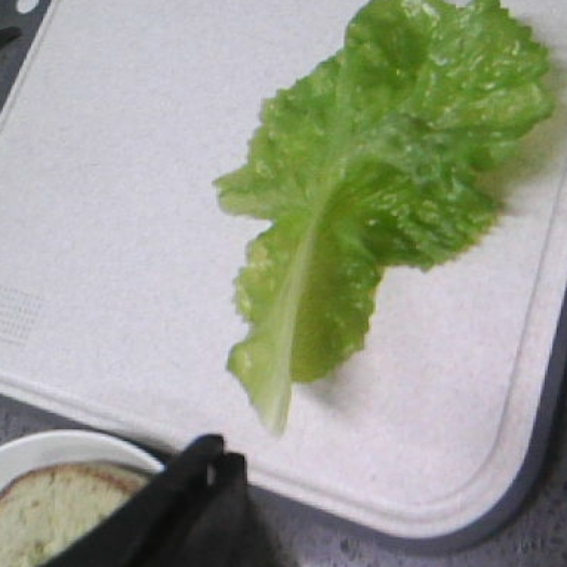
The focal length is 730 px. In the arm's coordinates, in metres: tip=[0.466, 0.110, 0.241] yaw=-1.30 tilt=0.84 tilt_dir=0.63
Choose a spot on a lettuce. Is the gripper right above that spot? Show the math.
Lettuce: pixel (375, 166)
Where the gripper would land: (557, 535)
Offset right in the picture ≈ -0.043 m
Offset up in the picture ≈ 0.121 m
Picture right, in the arm's axes = (cos(yaw), sin(yaw)) = (cos(-1.30), sin(-1.30)) = (0.267, -0.964)
Picture up, in the arm's axes = (-sin(yaw), cos(yaw)) = (0.964, 0.267)
Move = offset right × picture right + offset up × picture up = -0.043 × (0.267, -0.964) + 0.121 × (0.964, 0.267) = (0.105, 0.074) m
Goal = tip + move = (0.466, 0.110) + (0.105, 0.074) = (0.571, 0.184) m
Length of the move = √(0.105² + 0.074²) = 0.128 m
Lined up (within 0.02 m)? 0.128 ≥ 0.02, so no
